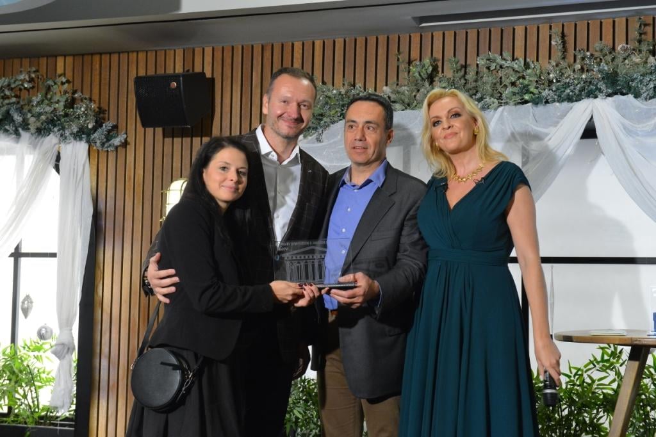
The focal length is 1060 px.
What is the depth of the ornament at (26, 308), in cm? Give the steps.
Endpoints: (28, 294), (24, 318)
True span ≈ 12.9 cm
Span in the image = √((28 - 24)² + (318 - 294)²) = 24 px
Distance = focal length · true span / span in the image = 1060 · 12.9 / 24 = 569.8 cm
